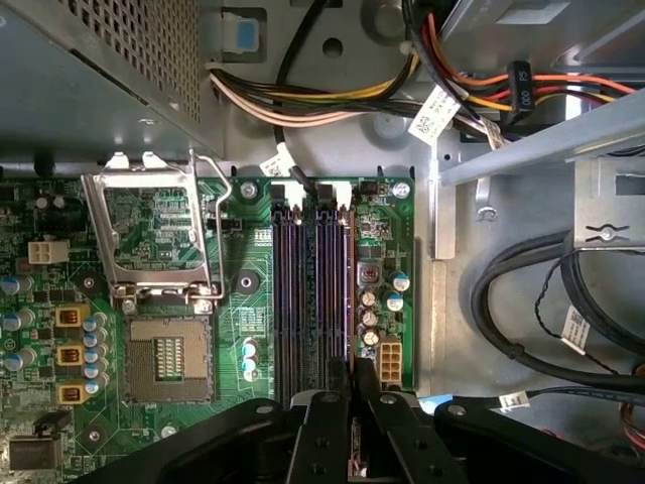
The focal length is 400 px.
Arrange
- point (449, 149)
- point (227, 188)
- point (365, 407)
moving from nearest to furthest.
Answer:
point (365, 407), point (227, 188), point (449, 149)

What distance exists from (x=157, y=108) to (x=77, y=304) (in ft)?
0.391

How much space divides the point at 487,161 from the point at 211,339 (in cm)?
14.0

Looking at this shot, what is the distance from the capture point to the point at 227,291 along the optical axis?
7.41 inches

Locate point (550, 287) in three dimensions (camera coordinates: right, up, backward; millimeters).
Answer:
(118, -21, -205)

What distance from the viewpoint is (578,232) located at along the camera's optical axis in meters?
0.149

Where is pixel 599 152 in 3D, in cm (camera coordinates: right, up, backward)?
(9.3, 3.2, -13.3)

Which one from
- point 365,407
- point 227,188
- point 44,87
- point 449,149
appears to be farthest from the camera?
point 449,149

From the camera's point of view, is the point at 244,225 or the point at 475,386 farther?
the point at 475,386

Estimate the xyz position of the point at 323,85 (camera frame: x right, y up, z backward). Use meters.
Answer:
(0.000, 0.079, -0.193)

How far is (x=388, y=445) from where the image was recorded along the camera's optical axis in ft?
0.294

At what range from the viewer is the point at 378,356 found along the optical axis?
0.182 meters

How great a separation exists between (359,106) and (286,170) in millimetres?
45

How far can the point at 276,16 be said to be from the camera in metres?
0.191

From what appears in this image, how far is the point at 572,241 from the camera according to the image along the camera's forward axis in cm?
15.0

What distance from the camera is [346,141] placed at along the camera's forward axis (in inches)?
7.71

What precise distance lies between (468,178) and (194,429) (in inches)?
5.26

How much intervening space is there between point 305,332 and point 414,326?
5.7 centimetres

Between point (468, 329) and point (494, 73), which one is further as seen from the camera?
point (468, 329)

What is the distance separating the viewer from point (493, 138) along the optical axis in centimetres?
15.4

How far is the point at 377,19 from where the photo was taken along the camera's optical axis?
0.193 meters

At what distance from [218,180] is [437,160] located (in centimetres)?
10.5
